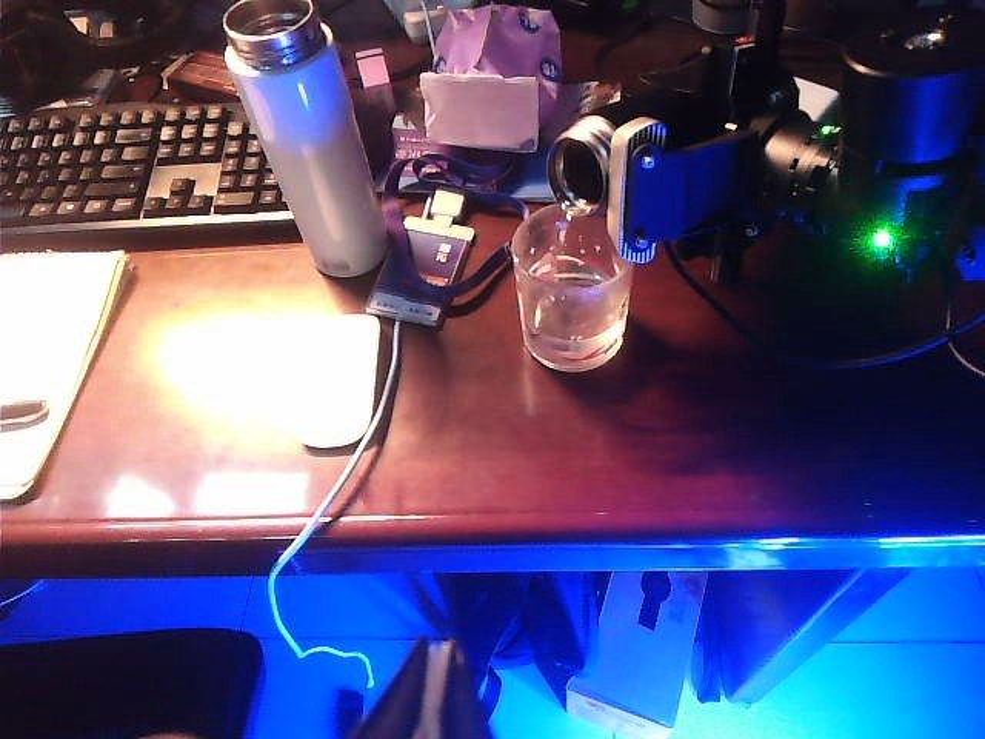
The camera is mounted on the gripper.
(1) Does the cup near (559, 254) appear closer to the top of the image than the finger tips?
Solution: Yes.
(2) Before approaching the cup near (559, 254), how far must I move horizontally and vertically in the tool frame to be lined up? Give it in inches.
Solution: Move the gripper 1.7in right and 3.4in down.
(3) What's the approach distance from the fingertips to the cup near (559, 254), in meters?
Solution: It's 0.402m.
